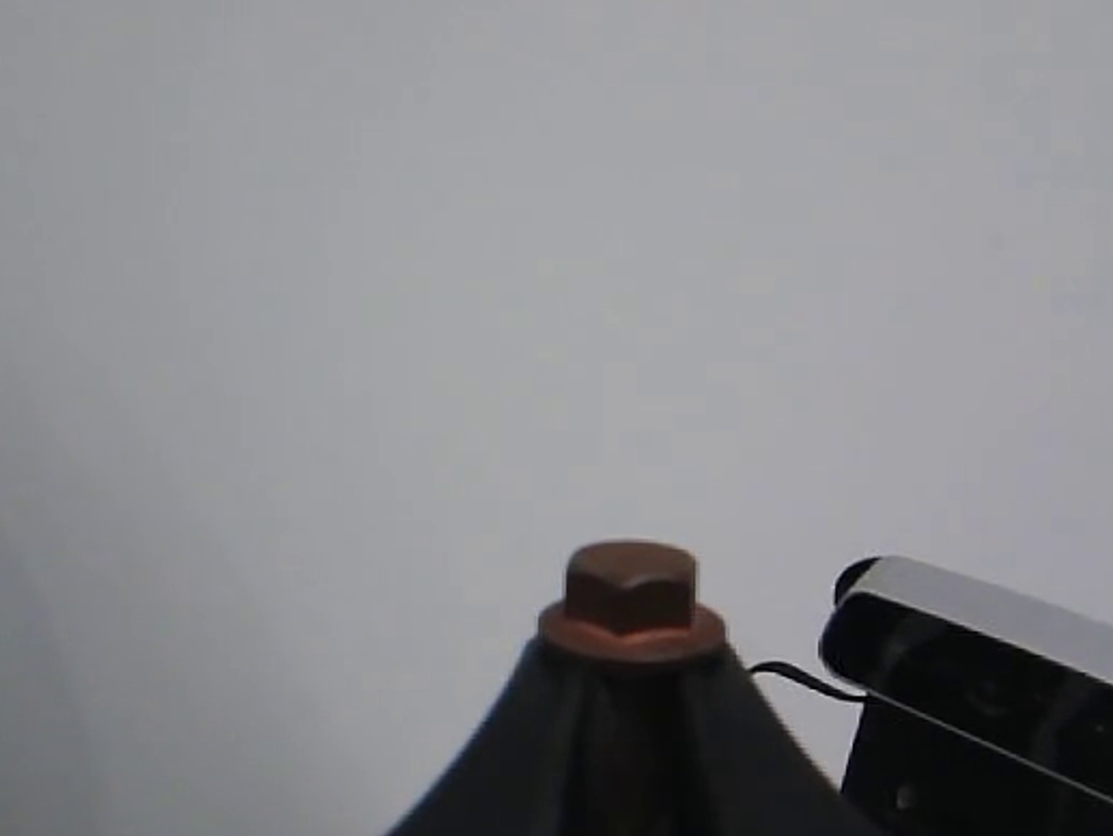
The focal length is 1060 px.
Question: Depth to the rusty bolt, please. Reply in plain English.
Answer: About 4 in from the camera.

